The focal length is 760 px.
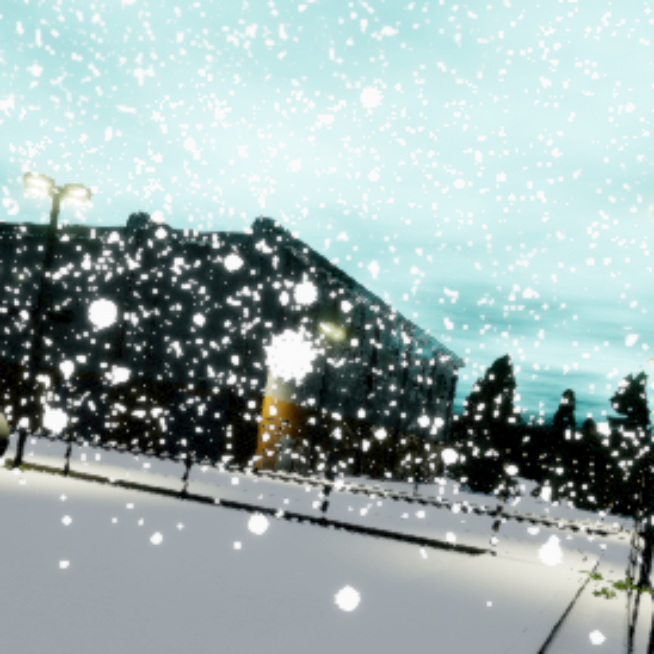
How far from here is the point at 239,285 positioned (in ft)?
178

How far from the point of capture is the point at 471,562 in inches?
711

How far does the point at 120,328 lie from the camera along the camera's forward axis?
5523 cm

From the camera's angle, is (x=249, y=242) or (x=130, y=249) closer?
(x=249, y=242)

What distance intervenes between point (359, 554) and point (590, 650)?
7.55 meters

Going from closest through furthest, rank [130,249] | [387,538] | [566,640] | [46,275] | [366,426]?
[566,640] → [387,538] → [46,275] → [130,249] → [366,426]

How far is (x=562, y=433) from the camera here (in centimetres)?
7335

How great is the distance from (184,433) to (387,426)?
2762cm

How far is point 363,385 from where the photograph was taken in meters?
69.1

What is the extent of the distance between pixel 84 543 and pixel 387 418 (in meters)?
63.3

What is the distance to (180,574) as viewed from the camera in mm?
12234

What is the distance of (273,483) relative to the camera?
139ft

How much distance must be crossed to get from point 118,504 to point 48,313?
41092 mm

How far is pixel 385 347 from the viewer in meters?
73.5

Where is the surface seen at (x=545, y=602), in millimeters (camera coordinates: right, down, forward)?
(4141, 5236, 13611)

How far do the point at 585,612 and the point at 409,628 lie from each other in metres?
5.93

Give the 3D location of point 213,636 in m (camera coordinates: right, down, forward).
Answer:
(-1.36, 3.74, 8.73)

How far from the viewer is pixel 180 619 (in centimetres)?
930

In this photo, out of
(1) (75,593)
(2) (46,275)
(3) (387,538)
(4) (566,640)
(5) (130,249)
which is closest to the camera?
(1) (75,593)

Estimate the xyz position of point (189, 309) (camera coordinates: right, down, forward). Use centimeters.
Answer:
(-961, -80, 5545)

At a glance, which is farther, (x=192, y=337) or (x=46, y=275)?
(x=192, y=337)

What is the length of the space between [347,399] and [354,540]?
45.5 m

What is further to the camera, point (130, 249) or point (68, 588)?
point (130, 249)
